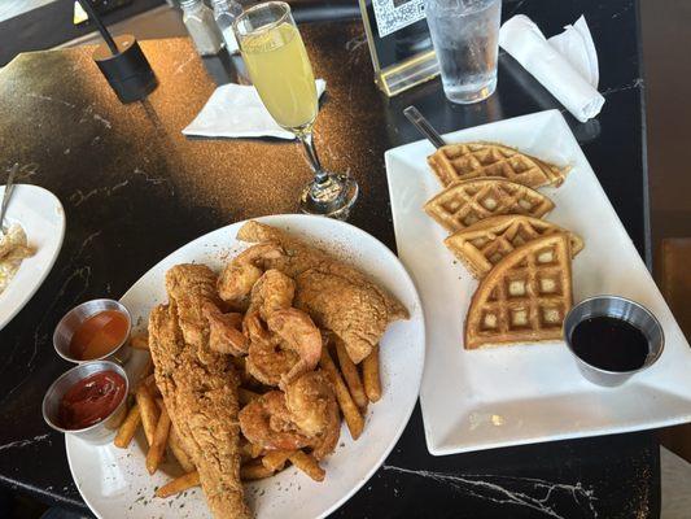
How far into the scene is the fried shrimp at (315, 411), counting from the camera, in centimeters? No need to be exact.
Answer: Roughly 51 cm.
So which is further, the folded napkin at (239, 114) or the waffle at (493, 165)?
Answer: Probably the folded napkin.
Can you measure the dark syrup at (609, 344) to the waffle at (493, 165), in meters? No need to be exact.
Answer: The distance is about 0.21 m.
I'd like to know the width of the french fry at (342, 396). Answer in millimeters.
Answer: I'd say 10 mm.
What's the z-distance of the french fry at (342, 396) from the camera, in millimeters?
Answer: It's 535 mm away.
